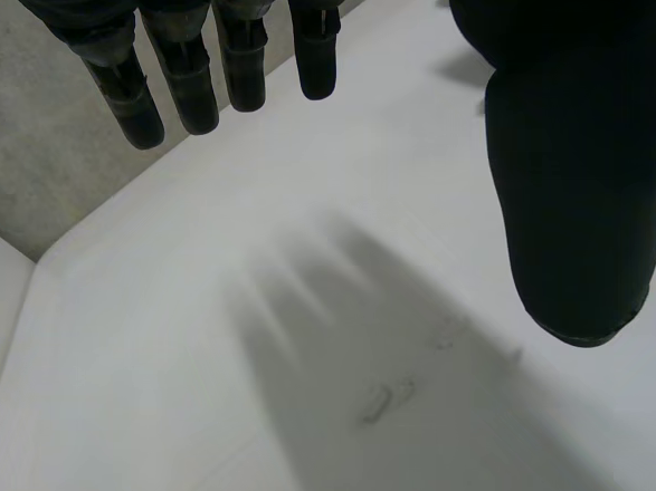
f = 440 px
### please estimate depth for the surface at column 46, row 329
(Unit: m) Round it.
0.42 m from the camera.

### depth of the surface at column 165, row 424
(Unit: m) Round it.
0.24 m.

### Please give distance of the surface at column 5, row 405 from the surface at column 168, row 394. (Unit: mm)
Estimated: 195 mm.

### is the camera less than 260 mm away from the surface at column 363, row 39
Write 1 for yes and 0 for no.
0

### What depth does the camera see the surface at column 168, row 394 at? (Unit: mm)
It's roughly 258 mm from the lens.

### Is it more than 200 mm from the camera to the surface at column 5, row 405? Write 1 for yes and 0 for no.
1

